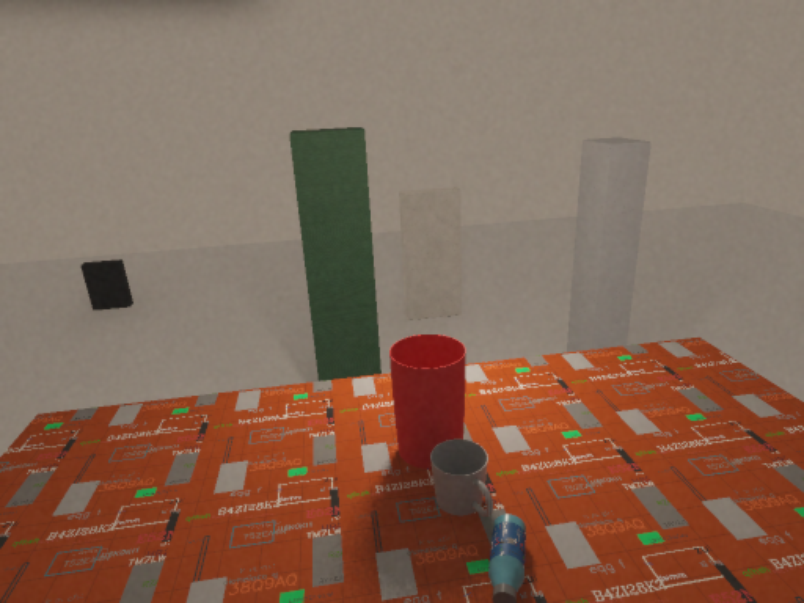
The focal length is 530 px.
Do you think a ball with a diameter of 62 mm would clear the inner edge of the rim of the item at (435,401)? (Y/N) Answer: Y
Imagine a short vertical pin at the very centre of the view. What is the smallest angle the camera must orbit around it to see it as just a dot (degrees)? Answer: Approximately 68 deg
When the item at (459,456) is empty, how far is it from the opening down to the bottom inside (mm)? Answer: Approximately 82 mm
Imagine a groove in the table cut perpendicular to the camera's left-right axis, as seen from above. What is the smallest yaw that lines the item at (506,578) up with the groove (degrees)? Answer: Approximately 15 deg
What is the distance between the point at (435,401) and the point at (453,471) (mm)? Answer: Approximately 127 mm
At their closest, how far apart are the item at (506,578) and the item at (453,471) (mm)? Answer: Approximately 11 mm
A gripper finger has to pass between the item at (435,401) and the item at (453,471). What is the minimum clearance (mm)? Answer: Approximately 32 mm
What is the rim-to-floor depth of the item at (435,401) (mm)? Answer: Approximately 201 mm
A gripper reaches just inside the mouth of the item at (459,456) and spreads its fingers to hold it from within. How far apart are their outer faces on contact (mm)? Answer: Approximately 88 mm
